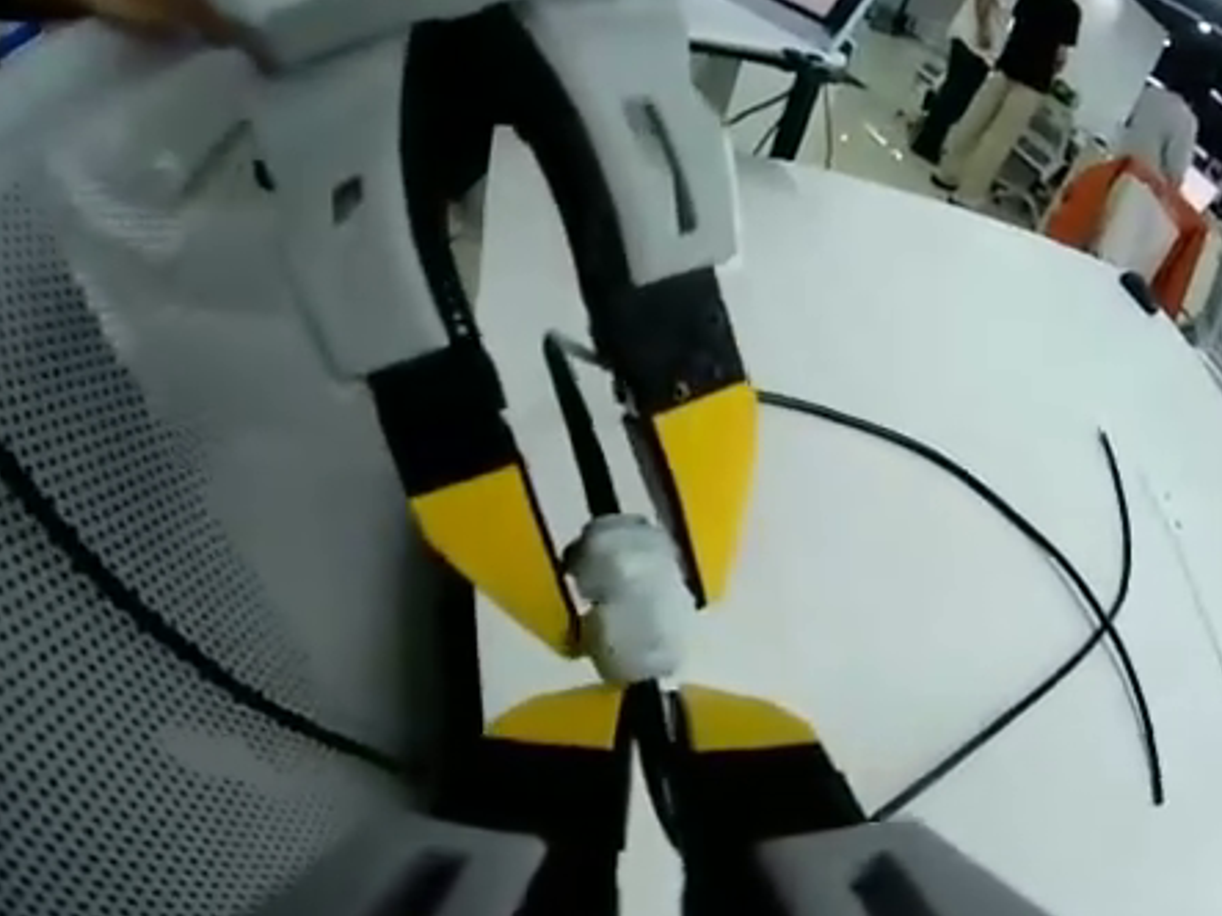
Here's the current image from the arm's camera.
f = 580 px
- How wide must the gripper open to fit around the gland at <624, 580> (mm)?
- 20 millimeters
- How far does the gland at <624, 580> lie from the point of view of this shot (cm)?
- 10.5 centimeters
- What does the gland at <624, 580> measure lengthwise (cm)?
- 3.3 centimeters
